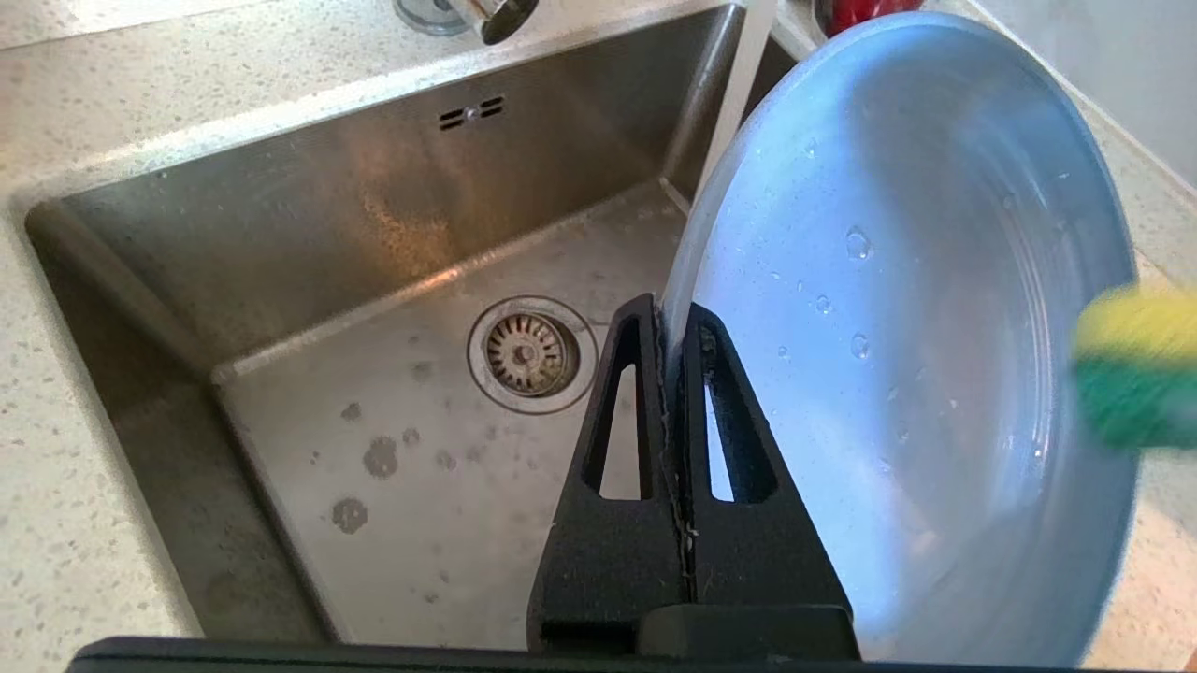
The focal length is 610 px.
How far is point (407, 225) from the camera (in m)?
0.444
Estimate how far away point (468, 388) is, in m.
0.508
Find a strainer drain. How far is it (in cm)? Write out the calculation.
Position in the image: (534, 351)
Edge pixels: (532, 296), (532, 413)
Size in pixels = 413 - 296 = 117 px
Real size ≈ 10.7 cm
Distance = focal length * real size / size in pixels = 610 * 10.7 / 117 = 55.8 cm
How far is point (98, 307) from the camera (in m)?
0.301
